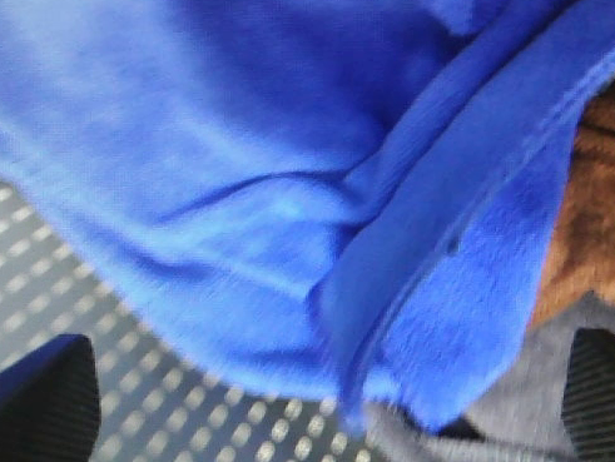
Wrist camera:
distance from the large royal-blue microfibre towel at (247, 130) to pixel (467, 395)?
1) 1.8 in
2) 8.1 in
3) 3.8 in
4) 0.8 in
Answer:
3
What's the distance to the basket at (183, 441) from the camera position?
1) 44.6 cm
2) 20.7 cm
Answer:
2
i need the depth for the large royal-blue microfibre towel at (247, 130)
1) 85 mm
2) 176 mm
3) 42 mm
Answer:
2
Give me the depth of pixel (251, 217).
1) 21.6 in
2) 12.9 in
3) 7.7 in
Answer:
3
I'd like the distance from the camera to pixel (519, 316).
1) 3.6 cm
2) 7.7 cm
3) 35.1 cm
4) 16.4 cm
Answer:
4
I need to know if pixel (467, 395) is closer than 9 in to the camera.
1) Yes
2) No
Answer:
1
